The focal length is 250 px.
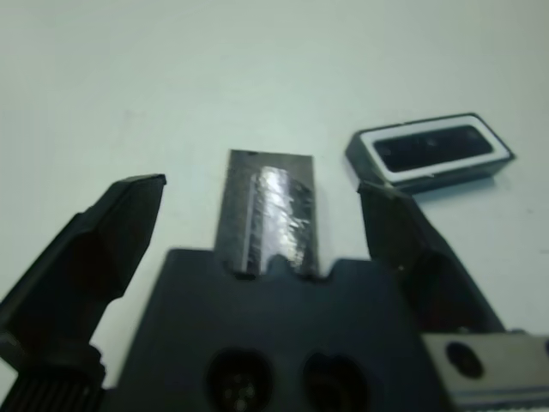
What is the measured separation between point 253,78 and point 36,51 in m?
0.211

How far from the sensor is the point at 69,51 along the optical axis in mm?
237

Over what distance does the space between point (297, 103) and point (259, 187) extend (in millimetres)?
115

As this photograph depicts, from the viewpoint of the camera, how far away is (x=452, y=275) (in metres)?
0.062

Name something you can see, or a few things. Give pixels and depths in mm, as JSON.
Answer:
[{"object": "lid", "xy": [267, 215], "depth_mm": 134}]

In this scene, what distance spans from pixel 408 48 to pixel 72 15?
1.207 feet

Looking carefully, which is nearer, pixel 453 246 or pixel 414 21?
pixel 453 246

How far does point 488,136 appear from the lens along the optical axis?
18.3 cm

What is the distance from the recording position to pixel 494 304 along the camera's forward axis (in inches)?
5.62

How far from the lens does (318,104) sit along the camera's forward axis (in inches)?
8.66

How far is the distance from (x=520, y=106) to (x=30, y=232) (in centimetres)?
41.1

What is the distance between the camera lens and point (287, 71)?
0.239 m

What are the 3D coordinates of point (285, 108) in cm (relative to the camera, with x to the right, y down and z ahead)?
(2.2, -8.4, 21.6)

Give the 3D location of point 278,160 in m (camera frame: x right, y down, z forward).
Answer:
(0.012, -0.029, 0.154)

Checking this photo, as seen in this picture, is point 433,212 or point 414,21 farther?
point 414,21

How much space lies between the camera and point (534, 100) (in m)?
0.240

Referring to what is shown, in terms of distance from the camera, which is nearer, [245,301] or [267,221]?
[245,301]

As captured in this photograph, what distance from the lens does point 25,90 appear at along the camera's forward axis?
0.687ft
